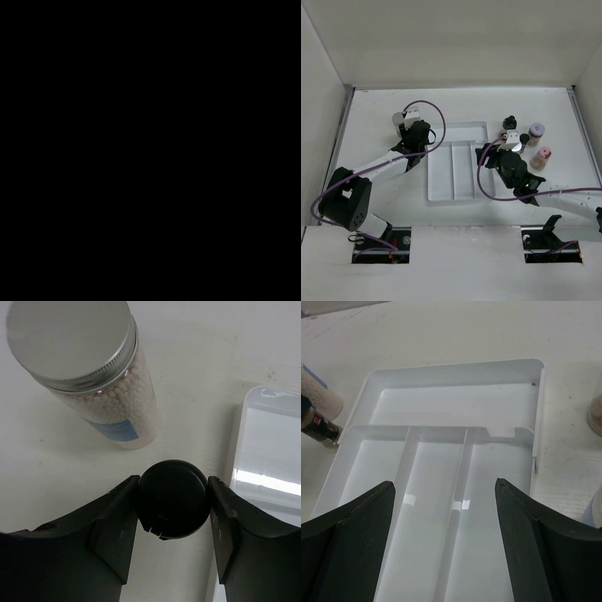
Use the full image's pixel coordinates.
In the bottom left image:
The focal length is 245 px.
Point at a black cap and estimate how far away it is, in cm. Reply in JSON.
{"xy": [172, 496], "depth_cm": 13.4}
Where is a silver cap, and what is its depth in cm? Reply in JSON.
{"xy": [86, 363], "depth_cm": 10.8}
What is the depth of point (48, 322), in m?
0.11
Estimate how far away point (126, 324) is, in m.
0.11
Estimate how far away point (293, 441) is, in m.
0.25
